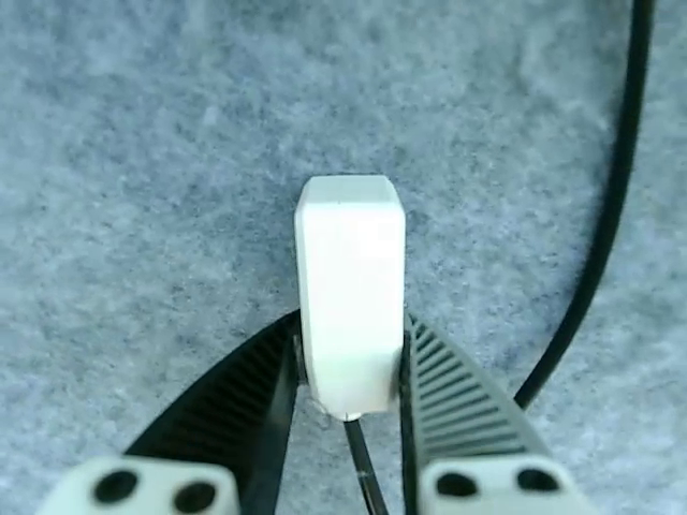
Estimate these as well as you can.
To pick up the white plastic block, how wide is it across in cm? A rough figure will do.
2
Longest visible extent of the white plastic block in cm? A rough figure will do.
6
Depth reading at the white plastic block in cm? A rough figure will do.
10
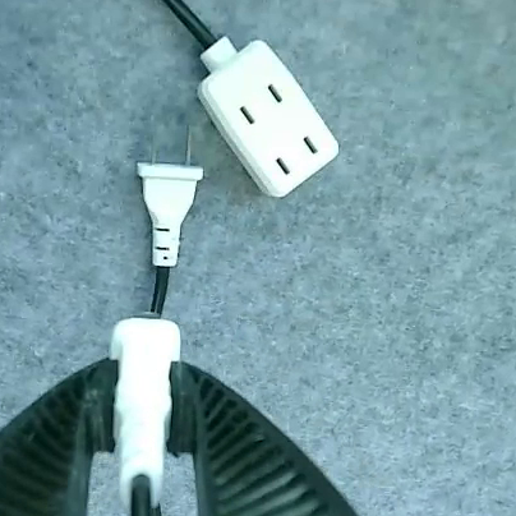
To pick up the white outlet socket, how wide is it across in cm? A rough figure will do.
3
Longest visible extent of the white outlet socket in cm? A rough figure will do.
6
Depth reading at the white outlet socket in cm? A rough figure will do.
20
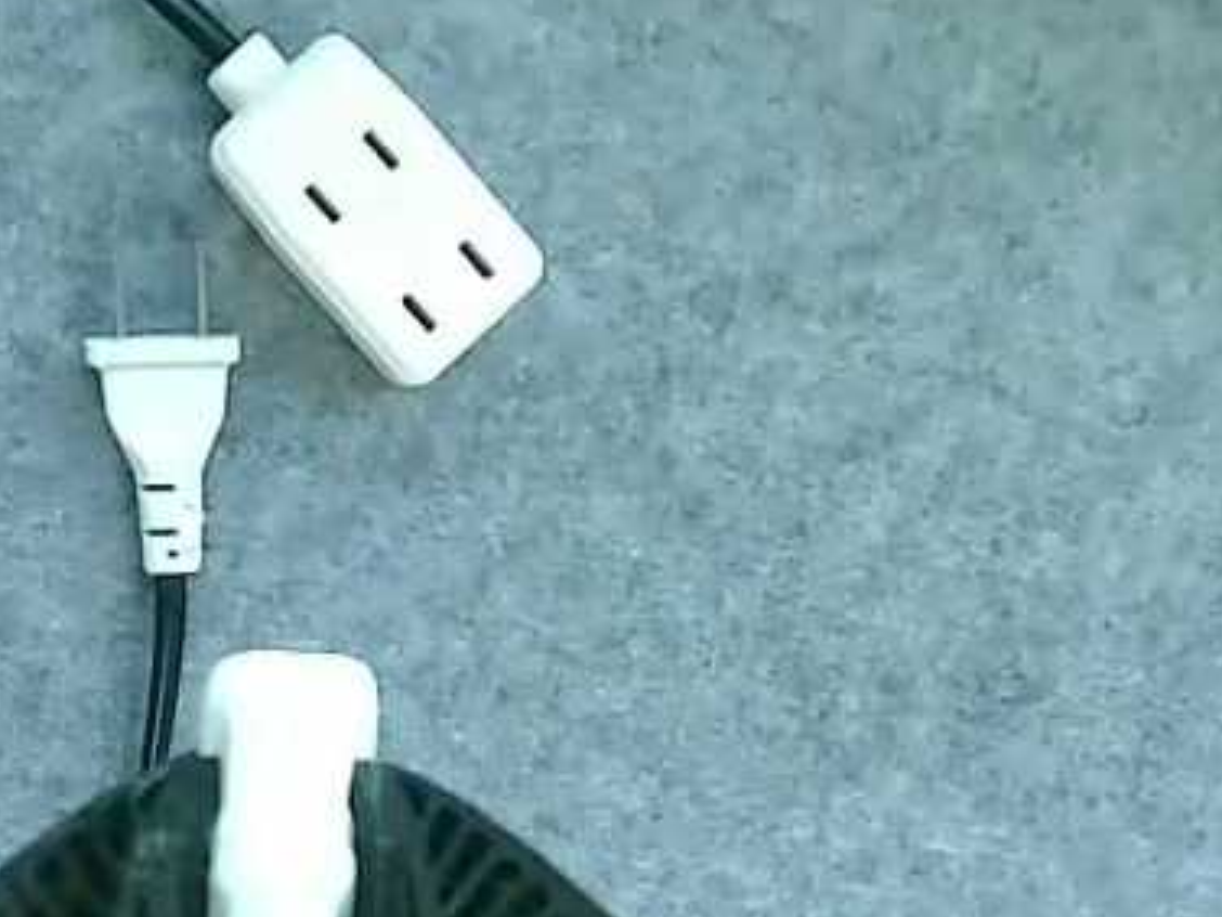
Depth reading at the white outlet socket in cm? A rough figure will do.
22
